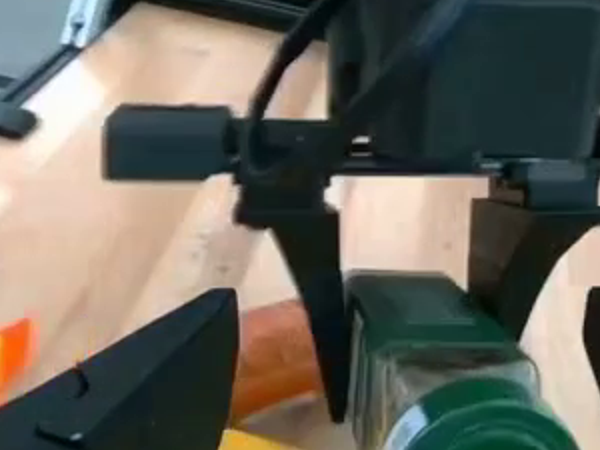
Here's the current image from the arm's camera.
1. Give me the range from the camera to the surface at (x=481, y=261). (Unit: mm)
215 millimetres
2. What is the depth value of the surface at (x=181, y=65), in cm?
51.6 centimetres
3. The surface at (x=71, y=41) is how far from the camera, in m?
0.516 metres
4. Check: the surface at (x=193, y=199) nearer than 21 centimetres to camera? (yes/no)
no
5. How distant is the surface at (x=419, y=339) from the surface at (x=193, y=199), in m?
0.247 metres
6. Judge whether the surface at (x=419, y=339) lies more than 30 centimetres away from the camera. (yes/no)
no
